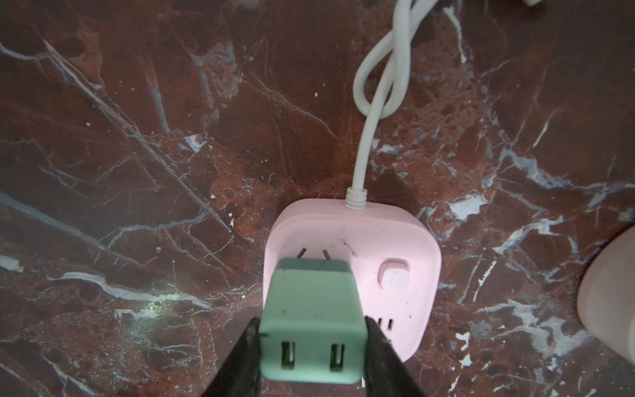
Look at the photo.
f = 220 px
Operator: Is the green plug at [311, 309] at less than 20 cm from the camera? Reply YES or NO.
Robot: YES
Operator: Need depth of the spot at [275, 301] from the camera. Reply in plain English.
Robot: I'd say 9.0 cm.
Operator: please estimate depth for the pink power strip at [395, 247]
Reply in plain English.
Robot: That's 11.8 cm.
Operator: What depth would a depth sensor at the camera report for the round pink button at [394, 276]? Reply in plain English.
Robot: 12.0 cm, roughly.
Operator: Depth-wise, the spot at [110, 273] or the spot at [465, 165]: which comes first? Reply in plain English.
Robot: The spot at [465, 165].
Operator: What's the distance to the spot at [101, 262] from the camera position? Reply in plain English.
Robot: Approximately 16.6 cm.
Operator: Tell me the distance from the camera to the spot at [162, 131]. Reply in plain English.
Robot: Around 13.6 cm.
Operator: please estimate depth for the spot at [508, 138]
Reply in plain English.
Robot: Roughly 12.8 cm.
